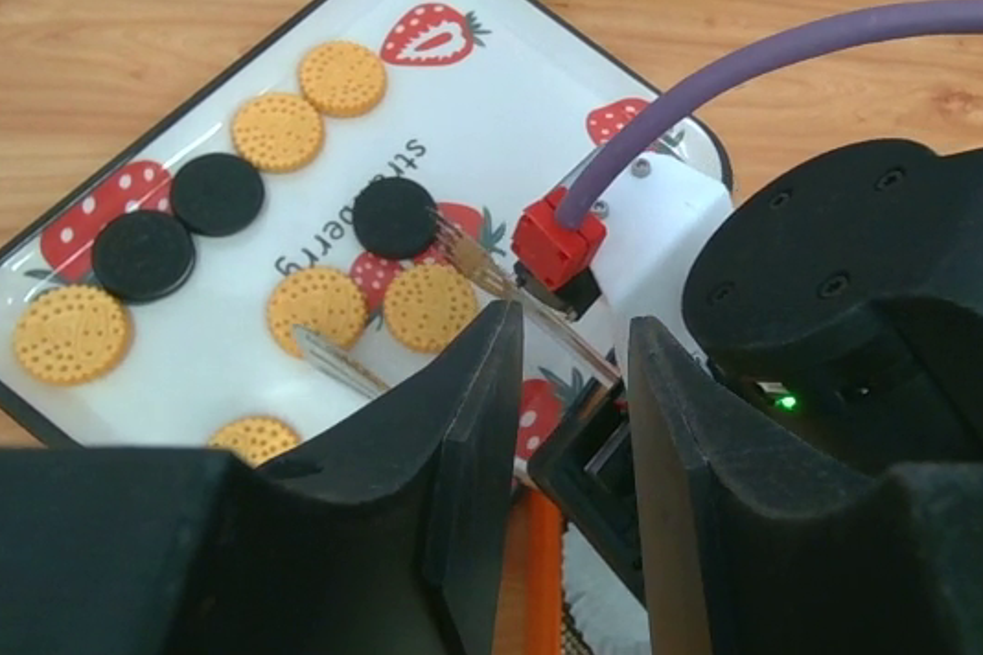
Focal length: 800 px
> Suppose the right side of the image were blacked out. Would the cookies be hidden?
no
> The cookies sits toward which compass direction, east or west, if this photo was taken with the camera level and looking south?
east
